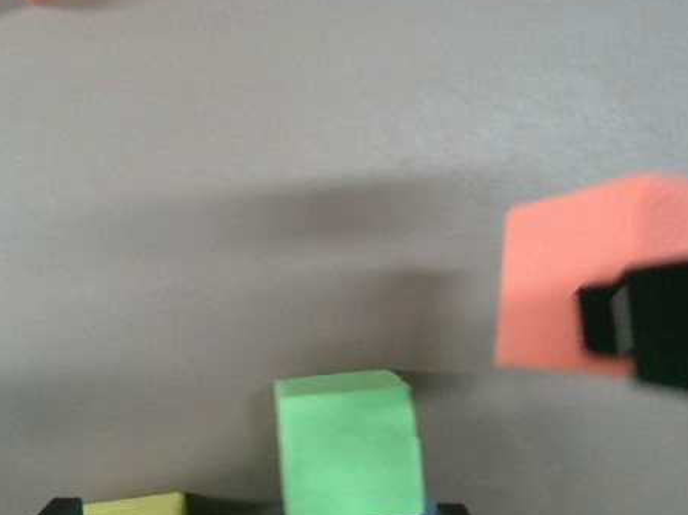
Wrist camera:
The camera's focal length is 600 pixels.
1. Judging from the image, how far is the point at (156, 300) from the point at (208, 17) (centimeters)? Round it. Digits only.
15
2. Measure the straight-line distance from the point at (276, 417) to the point at (133, 472). [centimeters] Round it. Digits only.
8
3. Estimate the camera's range to the point at (156, 300). [centimeters] Round it. Digits only.
30
4. How far does the camera sit from the point at (276, 417) (centimeters)? Round it. Digits only.
31
5. Find the distance between the point at (208, 17) and the camera. [centimeters] Round it. Digits only.
31
6. How far would I have to move to get from the point at (467, 472) to the point at (596, 6) in a straight line (centimeters)? Round it. Digits only.
26
7. depth from camera for the point at (596, 6)
[centimeters] Round it. Digits only.
34
